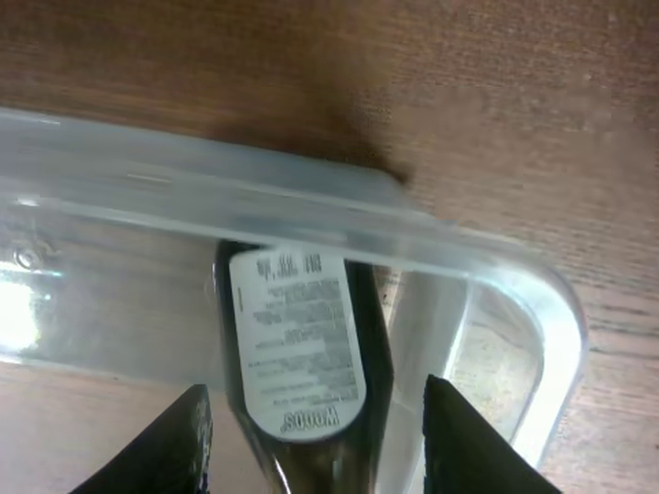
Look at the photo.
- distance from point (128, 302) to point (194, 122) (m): 0.082
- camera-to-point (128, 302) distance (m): 0.184
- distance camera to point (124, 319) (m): 0.187
